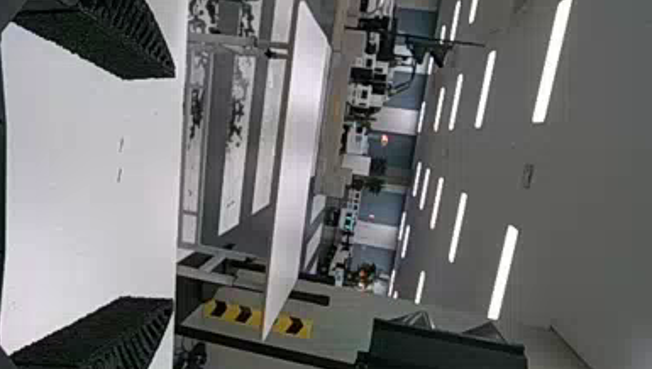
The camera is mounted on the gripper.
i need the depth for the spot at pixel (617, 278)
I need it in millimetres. That's 2431 millimetres.
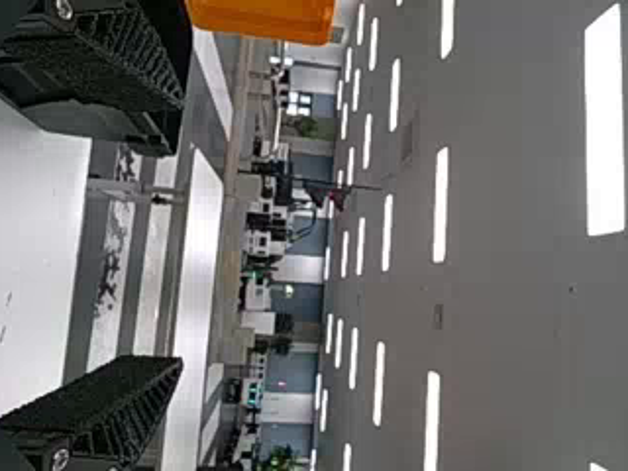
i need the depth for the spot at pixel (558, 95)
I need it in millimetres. That's 2677 millimetres.
